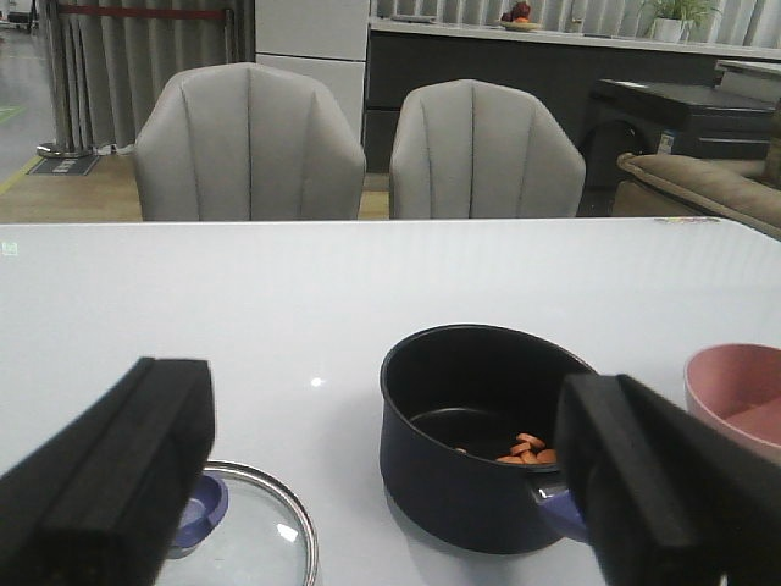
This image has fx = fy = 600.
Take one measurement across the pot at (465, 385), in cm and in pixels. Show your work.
Physical span ≈ 17.2 cm
Edges: (452, 543), (496, 328)
Apparent span = sqrt((496 - 452)^2 + (543 - 328)^2) = 219 px
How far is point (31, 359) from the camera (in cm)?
56.5
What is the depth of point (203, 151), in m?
1.29
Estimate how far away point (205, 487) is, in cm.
37.6
